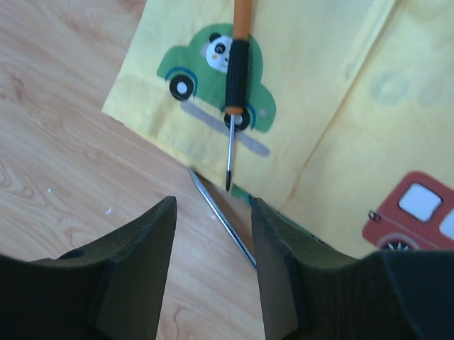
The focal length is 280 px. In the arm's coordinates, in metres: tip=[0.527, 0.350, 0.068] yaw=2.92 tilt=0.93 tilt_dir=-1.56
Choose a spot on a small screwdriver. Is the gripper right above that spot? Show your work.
Small screwdriver: pixel (238, 58)
Where the gripper would land: (233, 198)
Offset right in the picture ~ 0.009 m
Offset up in the picture ~ 0.089 m
Picture right, in the arm's axes = (cos(yaw), sin(yaw)) = (cos(2.92), sin(2.92)) = (-0.976, 0.220)
Picture up, in the arm's axes = (-sin(yaw), cos(yaw)) = (-0.220, -0.976)
Move = offset right * picture right + offset up * picture up = 0.009 * (-0.976, 0.220) + 0.089 * (-0.220, -0.976) = (-0.028, -0.085) m
New position = tip + move = (0.527, 0.350) + (-0.028, -0.085) = (0.499, 0.265) m
Distance to move = sqrt((-0.028)**2 + (-0.085)**2) = 0.089 m
Lined up (within 0.02 m)? 0.089 >= 0.02, so no
